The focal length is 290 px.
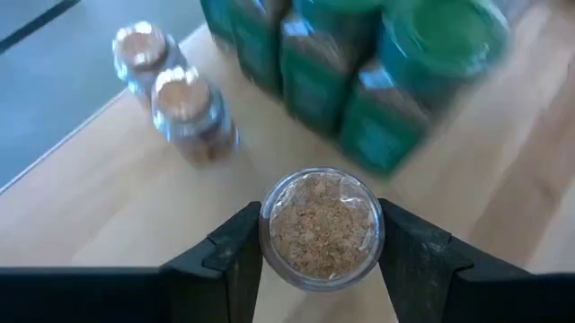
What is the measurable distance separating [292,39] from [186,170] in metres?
0.116

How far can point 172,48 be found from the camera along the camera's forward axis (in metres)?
0.171

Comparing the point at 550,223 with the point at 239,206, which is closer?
the point at 239,206

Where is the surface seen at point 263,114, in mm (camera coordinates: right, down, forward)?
(-19, -36, 213)

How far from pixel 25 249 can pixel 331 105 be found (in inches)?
8.27

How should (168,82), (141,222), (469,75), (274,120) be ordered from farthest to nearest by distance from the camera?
(274,120)
(141,222)
(168,82)
(469,75)

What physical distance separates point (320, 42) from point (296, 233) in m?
0.084

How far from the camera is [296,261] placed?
0.279ft

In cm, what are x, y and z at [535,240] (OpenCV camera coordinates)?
(18.9, 5.9, 22.2)

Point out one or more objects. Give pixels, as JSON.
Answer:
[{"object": "small clear spice jar", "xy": [322, 228]}]

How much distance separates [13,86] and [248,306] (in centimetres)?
171.2

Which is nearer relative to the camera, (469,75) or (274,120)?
(469,75)

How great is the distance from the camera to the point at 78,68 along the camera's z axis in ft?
4.188

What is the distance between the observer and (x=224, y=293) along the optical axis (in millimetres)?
59

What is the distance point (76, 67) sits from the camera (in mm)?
1279

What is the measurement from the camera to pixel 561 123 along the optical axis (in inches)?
10.11

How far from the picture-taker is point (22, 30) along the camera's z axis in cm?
136.9

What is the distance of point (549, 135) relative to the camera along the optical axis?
0.253 metres
